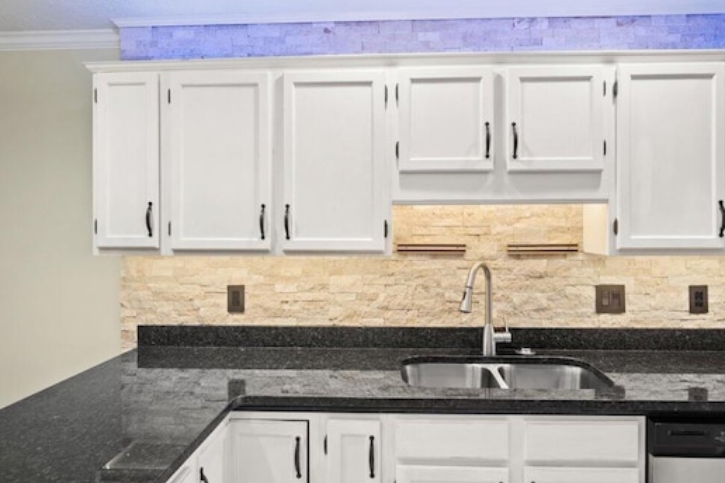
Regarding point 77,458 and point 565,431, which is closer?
point 77,458

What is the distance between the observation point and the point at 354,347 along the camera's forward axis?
2508 mm

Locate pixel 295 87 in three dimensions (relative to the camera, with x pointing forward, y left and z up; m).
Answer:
(2.24, 0.26, 0.61)

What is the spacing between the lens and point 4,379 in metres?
2.73

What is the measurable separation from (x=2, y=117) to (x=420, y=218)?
2.03 m

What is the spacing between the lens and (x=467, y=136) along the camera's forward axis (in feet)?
7.11

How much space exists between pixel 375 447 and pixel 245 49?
1.80 m

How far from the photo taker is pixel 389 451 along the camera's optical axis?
1833mm

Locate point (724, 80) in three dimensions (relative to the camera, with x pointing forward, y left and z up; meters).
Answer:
(2.10, -1.37, 0.61)

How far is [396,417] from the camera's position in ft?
6.00

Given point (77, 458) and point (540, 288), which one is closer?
point (77, 458)

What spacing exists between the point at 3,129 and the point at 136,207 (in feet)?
3.22

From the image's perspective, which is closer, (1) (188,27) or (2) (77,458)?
(2) (77,458)

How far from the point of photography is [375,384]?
195 cm

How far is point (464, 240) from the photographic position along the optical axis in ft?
8.17

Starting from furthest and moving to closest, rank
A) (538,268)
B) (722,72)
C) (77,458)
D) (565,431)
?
(538,268) → (722,72) → (565,431) → (77,458)

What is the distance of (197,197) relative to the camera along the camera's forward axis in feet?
7.42

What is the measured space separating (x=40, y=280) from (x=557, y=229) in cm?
240

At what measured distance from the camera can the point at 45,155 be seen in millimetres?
2692

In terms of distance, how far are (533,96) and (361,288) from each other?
1.08m

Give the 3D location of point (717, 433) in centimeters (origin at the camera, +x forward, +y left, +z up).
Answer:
(171, -109, -59)

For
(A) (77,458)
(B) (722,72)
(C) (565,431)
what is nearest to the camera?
(A) (77,458)

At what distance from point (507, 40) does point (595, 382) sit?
1.50 meters
